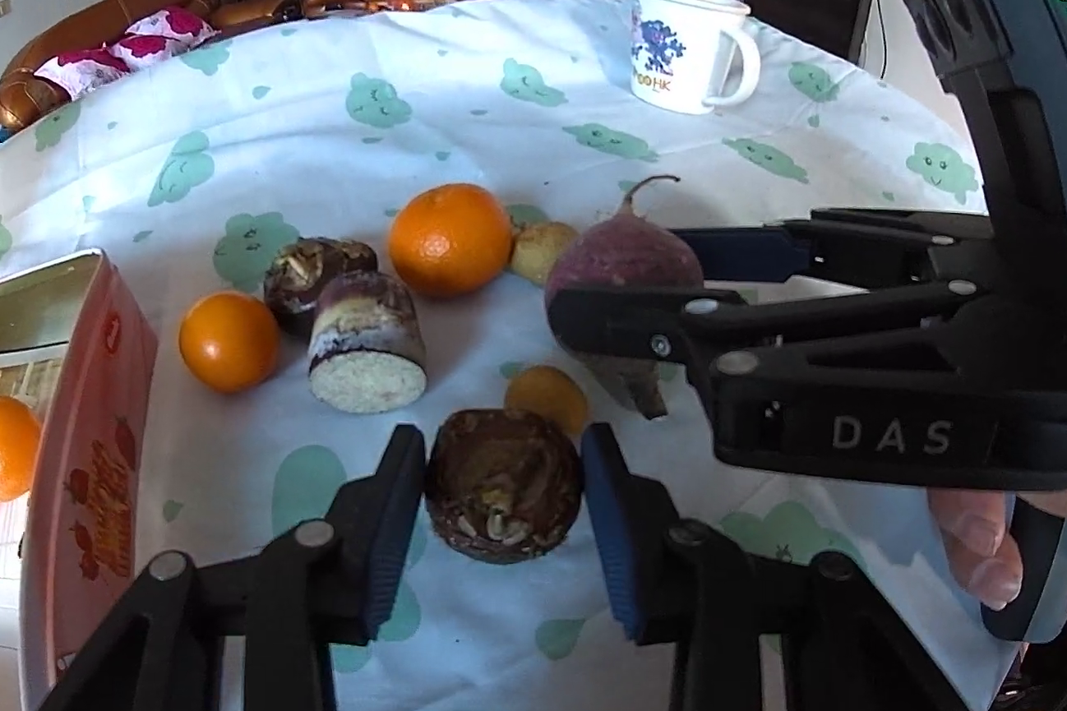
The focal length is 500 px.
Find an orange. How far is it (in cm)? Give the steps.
Location: (450, 243)
Opposite edges: (391, 260), (510, 220)
Size in pixels = √((510 - 391)² + (260 - 220)²) = 126 px
True size ≈ 4.7 cm
Depth = focal length · true size / size in pixels = 500 · 4.7 / 126 = 18.7 cm
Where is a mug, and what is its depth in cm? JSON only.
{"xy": [687, 35], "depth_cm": 31.0}
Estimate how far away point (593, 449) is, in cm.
11.1
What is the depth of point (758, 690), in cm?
4.3
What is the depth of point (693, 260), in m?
0.14
